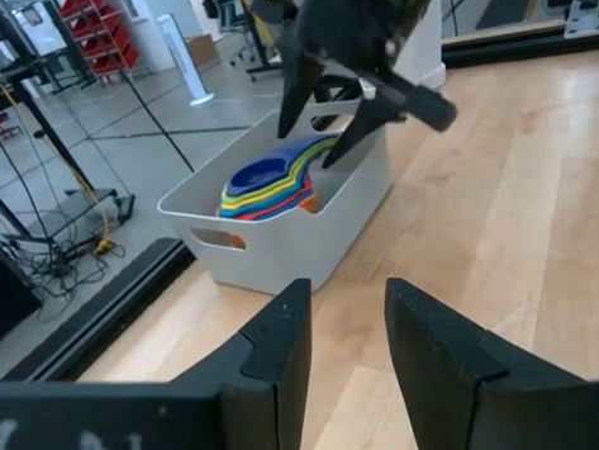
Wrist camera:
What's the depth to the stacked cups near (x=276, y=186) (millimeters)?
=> Roughly 314mm.
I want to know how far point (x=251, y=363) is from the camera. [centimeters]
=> Somewhere near 6.3cm.
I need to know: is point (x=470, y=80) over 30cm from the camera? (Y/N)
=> Y
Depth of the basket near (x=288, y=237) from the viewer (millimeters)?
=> I'd estimate 278mm.
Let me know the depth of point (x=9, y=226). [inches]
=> Roughly 101.2in from the viewpoint.
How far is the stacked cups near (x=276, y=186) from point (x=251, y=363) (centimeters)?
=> Looks like 25.6cm.
